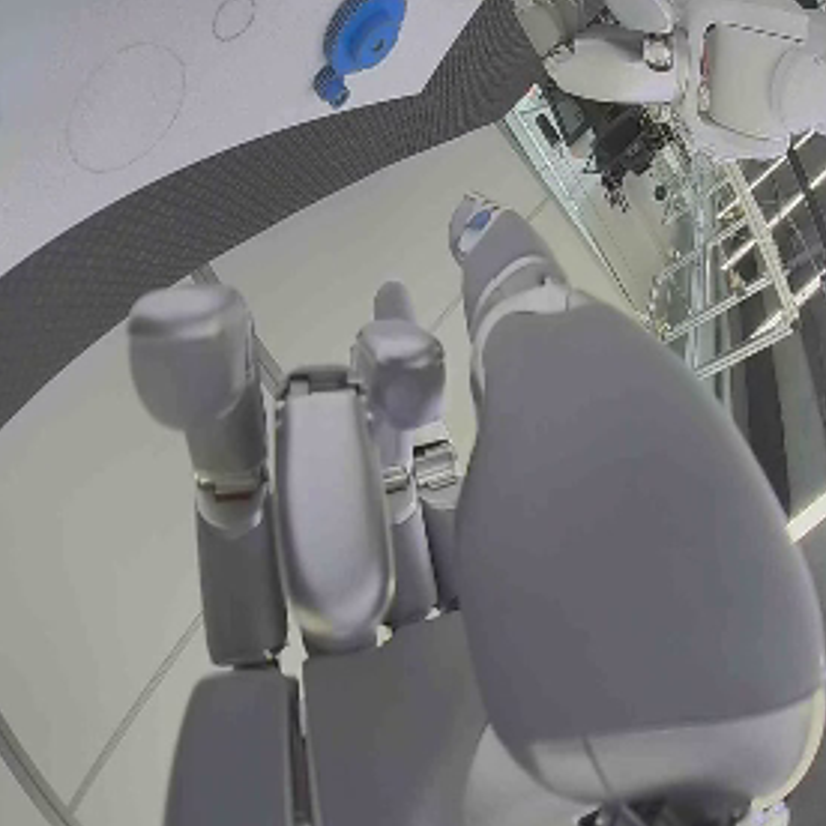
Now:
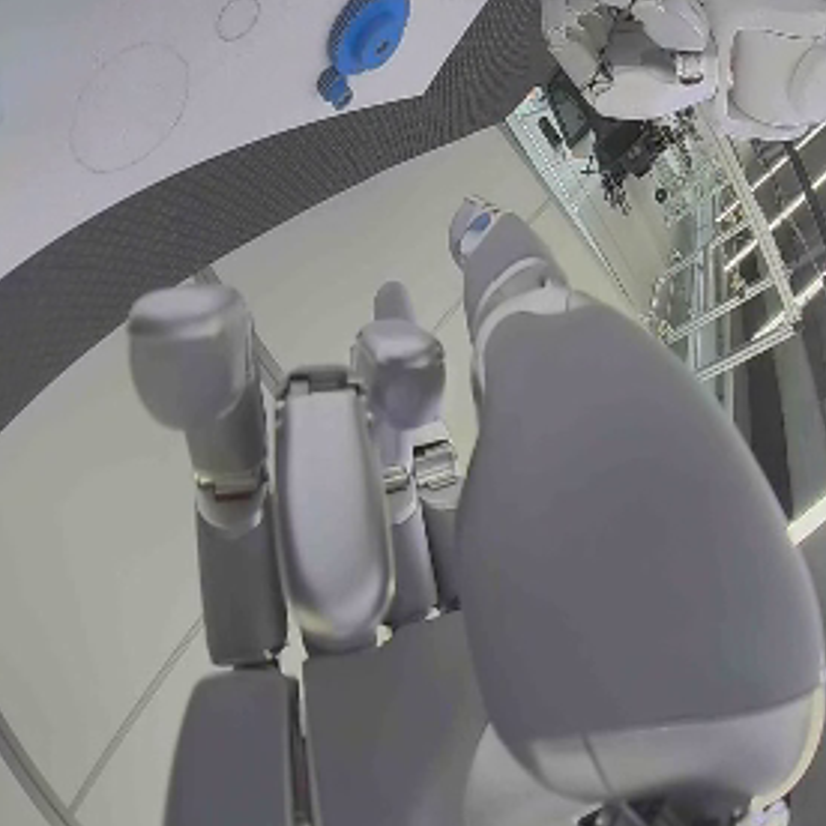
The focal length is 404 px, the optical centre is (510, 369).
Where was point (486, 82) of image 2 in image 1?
[483, 80]
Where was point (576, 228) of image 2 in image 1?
[575, 227]
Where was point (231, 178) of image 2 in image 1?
[229, 176]
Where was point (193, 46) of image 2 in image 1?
[189, 46]
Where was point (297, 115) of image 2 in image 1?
[294, 113]
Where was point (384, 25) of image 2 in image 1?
[380, 24]
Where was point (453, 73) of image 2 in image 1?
[450, 71]
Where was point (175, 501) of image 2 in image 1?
[174, 499]
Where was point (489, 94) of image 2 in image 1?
[486, 92]
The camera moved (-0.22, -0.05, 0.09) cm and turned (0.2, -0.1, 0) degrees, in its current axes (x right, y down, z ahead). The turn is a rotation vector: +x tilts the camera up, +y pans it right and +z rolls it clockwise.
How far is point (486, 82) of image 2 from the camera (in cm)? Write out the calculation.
In image 1: (483, 80)
Lens distortion: too large to triangulate
Depth by eye ≈ 52.5 cm
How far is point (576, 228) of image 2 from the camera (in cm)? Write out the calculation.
In image 1: (575, 227)
Lens distortion: too large to triangulate
Depth by eye ≈ 139.8 cm
